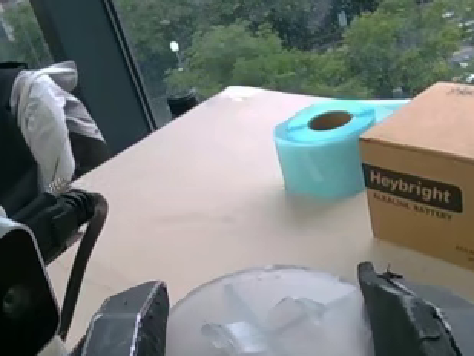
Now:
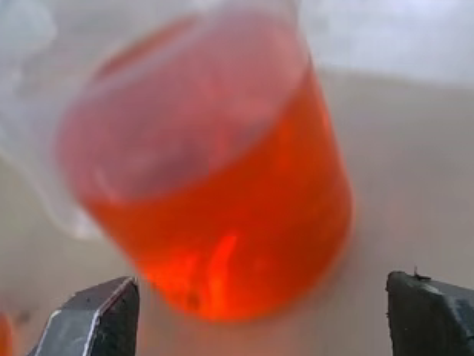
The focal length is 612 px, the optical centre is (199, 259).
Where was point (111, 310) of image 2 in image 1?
on the gripper
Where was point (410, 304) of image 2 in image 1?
on the gripper
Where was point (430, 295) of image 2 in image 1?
on the gripper
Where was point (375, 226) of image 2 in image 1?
out of view
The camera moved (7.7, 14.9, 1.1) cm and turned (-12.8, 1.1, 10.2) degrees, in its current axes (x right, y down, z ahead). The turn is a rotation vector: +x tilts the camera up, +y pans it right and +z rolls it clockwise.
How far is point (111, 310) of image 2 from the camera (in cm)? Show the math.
In image 1: it moves with the camera, so can't triangulate
Estimated depth ≈ 8.1 cm
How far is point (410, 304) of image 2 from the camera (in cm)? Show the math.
In image 1: it moves with the camera, so can't triangulate
Estimated depth ≈ 9.2 cm
